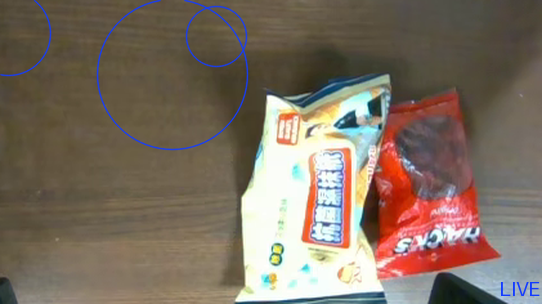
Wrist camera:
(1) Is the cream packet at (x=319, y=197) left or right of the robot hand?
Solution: right
